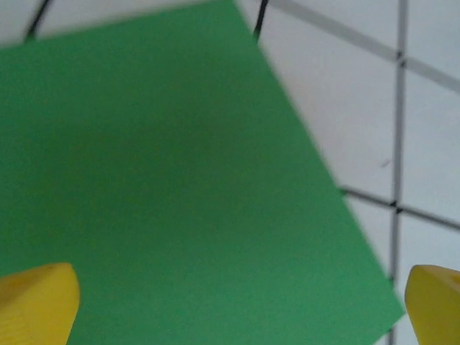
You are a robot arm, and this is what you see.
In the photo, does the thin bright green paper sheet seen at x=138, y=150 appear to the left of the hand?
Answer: Yes
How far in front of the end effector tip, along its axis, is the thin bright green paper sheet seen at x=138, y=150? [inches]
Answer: 2.6 in
